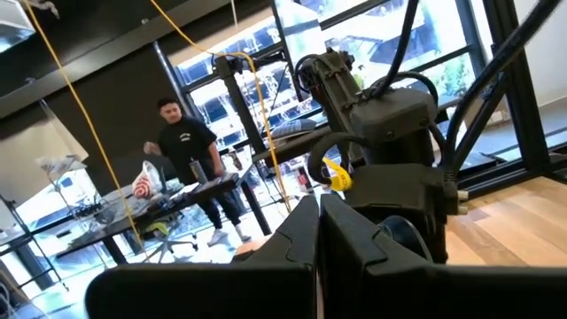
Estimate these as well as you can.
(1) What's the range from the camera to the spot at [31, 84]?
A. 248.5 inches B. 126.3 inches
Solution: B
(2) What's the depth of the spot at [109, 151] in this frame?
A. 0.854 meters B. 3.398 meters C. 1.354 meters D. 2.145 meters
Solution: B
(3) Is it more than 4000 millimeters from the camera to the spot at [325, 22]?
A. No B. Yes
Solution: A
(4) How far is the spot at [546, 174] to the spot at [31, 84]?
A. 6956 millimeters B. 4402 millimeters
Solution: B
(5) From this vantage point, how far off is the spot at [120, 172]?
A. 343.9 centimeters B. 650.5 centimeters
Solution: A
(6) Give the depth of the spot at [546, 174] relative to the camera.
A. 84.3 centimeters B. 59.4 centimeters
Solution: B
